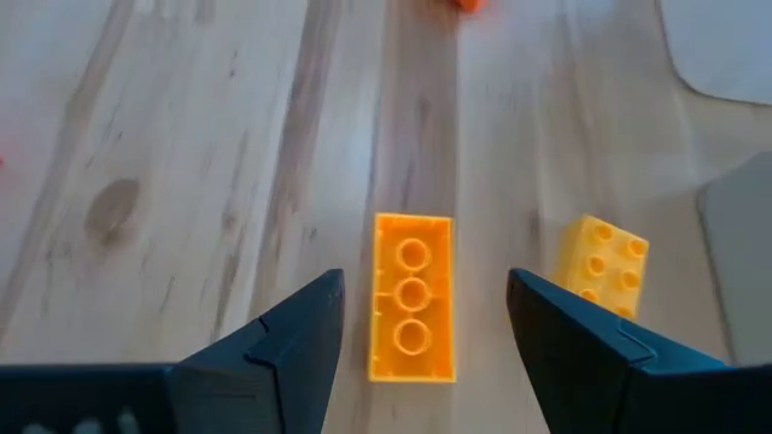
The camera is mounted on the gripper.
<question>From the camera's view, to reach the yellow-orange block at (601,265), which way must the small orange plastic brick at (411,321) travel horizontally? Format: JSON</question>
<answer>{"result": "right"}</answer>
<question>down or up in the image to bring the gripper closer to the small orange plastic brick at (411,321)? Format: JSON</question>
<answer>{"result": "down"}</answer>
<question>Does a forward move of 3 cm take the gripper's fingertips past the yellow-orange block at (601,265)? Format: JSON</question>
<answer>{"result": false}</answer>
